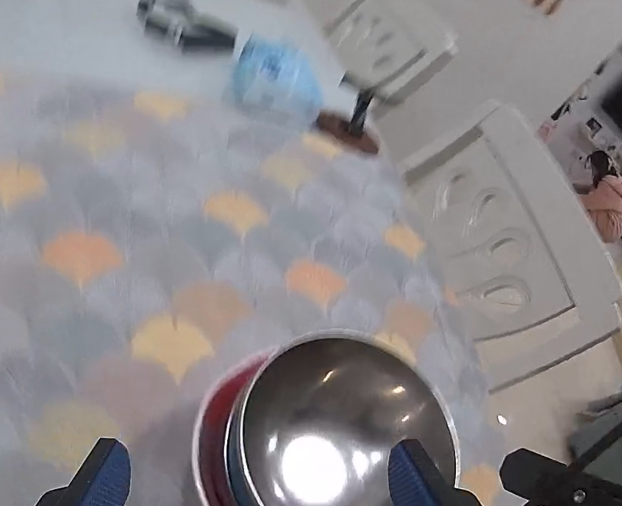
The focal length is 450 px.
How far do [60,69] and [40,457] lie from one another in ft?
1.34

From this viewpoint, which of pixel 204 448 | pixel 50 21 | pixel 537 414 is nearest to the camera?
pixel 204 448

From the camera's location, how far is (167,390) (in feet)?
0.87

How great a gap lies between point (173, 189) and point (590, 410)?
232.7 cm

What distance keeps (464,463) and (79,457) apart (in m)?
0.31

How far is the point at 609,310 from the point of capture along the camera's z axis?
1.346ft

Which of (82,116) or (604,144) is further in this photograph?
(604,144)

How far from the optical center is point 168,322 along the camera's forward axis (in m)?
0.29

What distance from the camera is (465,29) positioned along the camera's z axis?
119.3 cm

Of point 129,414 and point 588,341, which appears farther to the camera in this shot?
point 588,341

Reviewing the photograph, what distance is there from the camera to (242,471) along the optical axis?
0.17 m

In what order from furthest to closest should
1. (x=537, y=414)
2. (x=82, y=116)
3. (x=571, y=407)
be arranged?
(x=571, y=407)
(x=537, y=414)
(x=82, y=116)

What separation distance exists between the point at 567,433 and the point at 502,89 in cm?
153.6

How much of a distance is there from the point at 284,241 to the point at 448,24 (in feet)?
3.66

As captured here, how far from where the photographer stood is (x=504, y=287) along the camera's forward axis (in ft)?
1.71

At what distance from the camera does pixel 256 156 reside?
0.45 meters

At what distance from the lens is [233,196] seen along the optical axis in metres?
0.40

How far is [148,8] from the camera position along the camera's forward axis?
56.3 cm

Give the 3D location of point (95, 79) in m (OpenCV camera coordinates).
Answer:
(-0.225, -0.198, 0.429)

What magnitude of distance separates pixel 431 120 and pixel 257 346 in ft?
4.45

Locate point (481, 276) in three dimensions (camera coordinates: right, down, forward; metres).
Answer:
(0.217, 0.023, 0.547)

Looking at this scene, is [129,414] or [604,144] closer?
[129,414]

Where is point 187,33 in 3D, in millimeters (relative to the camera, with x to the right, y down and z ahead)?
(-150, -294, 528)
